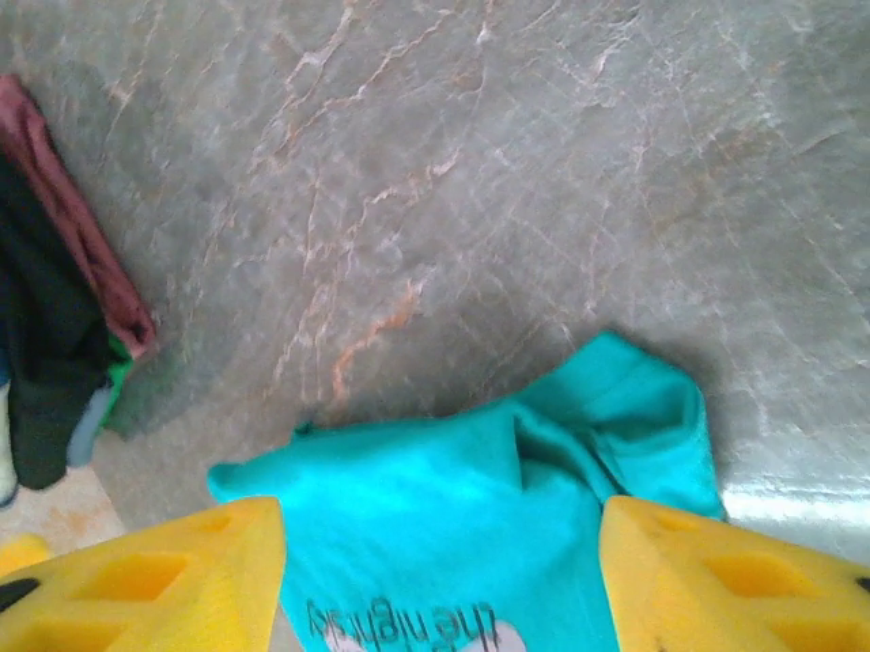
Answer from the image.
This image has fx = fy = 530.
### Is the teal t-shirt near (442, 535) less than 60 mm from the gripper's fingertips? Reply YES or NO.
NO

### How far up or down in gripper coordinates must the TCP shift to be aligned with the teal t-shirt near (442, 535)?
down 94 mm

